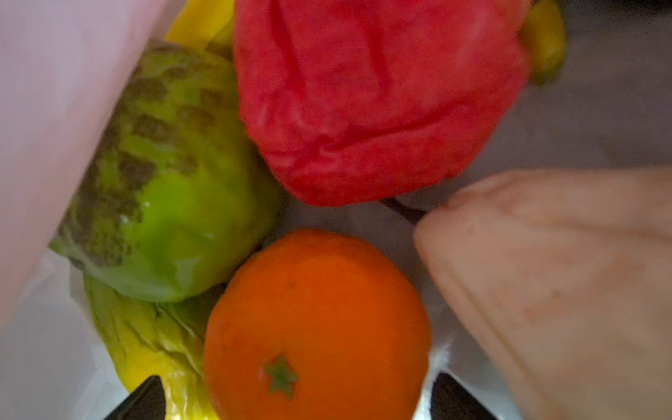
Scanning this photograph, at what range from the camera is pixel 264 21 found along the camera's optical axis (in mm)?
63

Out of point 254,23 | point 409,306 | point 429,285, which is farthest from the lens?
point 429,285

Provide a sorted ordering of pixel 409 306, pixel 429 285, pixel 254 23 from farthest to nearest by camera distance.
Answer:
1. pixel 429 285
2. pixel 409 306
3. pixel 254 23

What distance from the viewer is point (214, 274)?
90 millimetres

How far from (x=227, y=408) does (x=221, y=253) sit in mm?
40

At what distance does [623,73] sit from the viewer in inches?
3.78

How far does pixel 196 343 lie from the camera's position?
102mm

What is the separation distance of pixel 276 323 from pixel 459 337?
69mm

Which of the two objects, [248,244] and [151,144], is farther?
[248,244]

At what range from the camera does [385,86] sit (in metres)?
0.060

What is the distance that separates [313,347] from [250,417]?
0.024 m

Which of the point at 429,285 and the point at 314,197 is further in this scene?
the point at 429,285

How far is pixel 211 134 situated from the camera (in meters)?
0.079

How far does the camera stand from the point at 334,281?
0.082 metres

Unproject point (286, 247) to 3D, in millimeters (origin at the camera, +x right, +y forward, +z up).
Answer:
(-15, 89, -11)

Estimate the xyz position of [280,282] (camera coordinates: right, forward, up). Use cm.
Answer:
(-1.6, 8.2, -1.9)

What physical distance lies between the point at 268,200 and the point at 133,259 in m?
0.042

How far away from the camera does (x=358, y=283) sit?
0.270ft

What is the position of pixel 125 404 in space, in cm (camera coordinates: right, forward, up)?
(-5.5, 7.0, -4.7)

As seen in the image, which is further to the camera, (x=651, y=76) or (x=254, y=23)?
(x=651, y=76)

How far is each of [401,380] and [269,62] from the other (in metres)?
0.076

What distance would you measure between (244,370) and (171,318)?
0.151ft

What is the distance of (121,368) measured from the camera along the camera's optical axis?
105 millimetres
